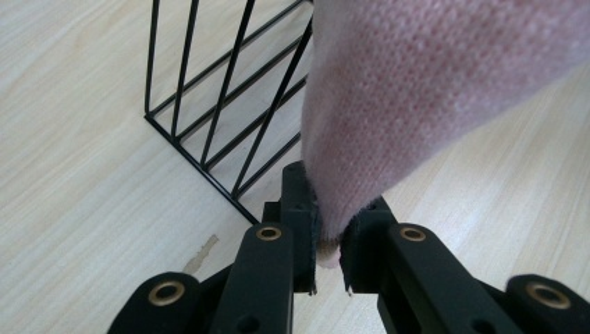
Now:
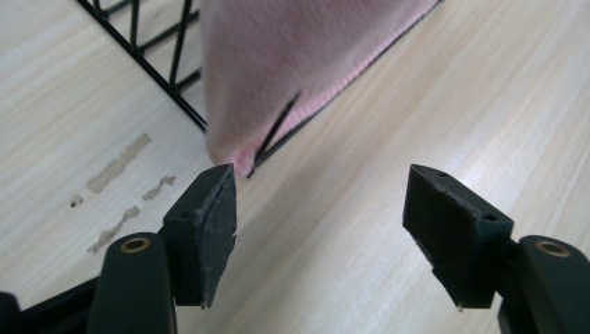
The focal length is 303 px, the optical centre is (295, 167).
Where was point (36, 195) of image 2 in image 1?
hidden
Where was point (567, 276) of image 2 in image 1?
on the gripper
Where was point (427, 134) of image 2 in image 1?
[435, 217]
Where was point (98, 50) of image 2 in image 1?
[173, 168]
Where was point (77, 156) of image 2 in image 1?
[164, 256]
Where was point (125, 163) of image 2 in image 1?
[201, 260]
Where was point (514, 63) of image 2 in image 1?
[503, 148]
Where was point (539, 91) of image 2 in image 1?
[526, 171]
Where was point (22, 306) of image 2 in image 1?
out of view
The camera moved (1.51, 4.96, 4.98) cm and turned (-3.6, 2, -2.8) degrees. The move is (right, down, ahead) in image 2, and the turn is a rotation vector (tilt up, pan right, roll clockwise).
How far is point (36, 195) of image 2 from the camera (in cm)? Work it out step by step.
Same point in image 1: hidden, so can't triangulate
Depth by eye ≈ 15.1 cm
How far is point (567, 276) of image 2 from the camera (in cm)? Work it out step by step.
Same point in image 1: it moves with the camera, so can't triangulate
Depth by eye ≈ 5.5 cm
